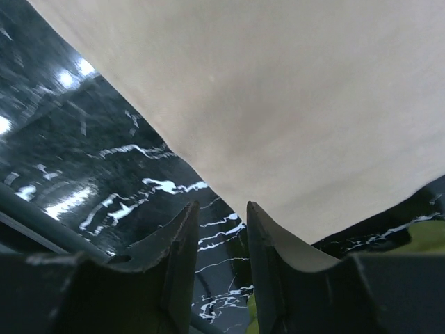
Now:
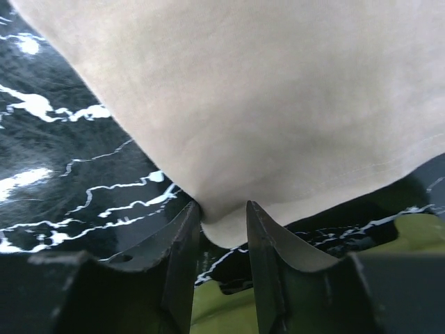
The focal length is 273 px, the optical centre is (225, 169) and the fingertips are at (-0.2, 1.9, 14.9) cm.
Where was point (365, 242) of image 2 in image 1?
[387, 245]
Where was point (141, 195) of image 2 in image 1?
[223, 229]
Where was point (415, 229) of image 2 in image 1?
[425, 233]
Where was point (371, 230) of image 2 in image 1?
[391, 236]
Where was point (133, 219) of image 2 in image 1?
[217, 244]
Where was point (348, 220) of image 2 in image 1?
[370, 229]
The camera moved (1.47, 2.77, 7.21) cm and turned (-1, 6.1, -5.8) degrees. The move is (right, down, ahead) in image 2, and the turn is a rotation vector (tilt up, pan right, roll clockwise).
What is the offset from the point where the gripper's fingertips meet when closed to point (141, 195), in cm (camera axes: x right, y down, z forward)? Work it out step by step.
Match in image 1: (223, 229)
Lens distortion: small
Without the rotation = (223, 229) rotated by (1, -6.1, 5.8) degrees = (188, 222)
Parallax in x = 188 - 141 = 47 px
Pixels from centre = 188 - 225 = -37 px
Depth = (focal length * move right - pixels from centre * move ahead) / parallax = (273 * 1.47 - (-37) * 7.21) / 47 = (401.31 - (-266.77)) / 47 = 668.08 / 47 = 14.2 cm
Right of the camera = (x - centre x) * depth / focal length = (141 - 225) * 14.2 / 273 = -4.4 cm
Down from the camera = (y - centre y) * depth / focal length = (195 - 169) * 14.2 / 273 = 1.4 cm
Offset = (right, down, depth) - fingertips = (-4.4, 1.4, 14.2) - (-0.2, 1.9, 14.9) = (-4.2, -0.5, -0.7) cm
Is that point where the fingertips would close? maybe
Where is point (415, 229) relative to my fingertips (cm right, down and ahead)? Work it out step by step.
Match in image 1: (425, 233)
Lens distortion: small
Without the rotation = (425, 233) rotated by (1, -6.1, 5.8) degrees = (376, 241)
Parallax in x = 376 - 415 = -39 px
Pixels from centre = 376 - 225 = 151 px
Depth = (focal length * move right - pixels from centre * move ahead) / parallax = (273 * 1.47 - 151 * 7.21) / (-39) = (401.31 - 1088.71) / (-39) = -687.4 / (-39) = 17.6 cm
Right of the camera ~ 12.4 cm
Down from the camera ~ 3.9 cm
Offset = (right, down, depth) - fingertips = (12.4, 3.9, 17.6) - (-0.2, 1.9, 14.9) = (12.6, 2.0, 2.7) cm
Is that point where the fingertips would close? no
